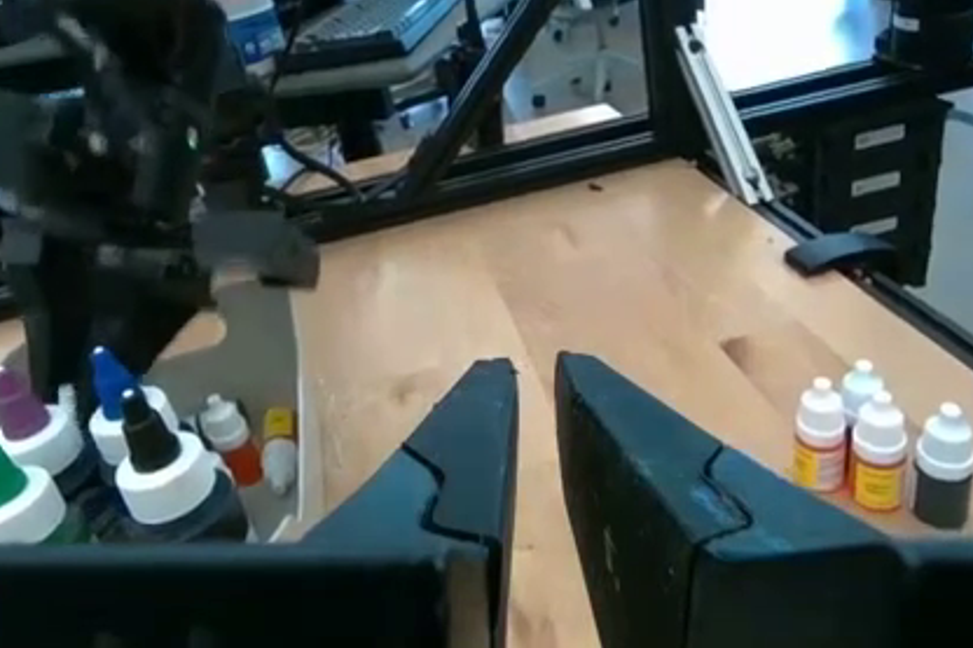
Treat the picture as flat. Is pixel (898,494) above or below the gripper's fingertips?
below
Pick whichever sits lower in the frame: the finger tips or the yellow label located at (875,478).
the yellow label located at (875,478)
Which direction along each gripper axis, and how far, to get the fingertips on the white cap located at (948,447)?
0.159 m right, 0.100 m down, 0.124 m forward
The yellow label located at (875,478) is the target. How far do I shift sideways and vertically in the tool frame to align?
0.145 m right, 0.122 m down
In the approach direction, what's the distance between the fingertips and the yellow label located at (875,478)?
about 0.137 m
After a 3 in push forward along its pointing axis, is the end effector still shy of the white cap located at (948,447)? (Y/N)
Y
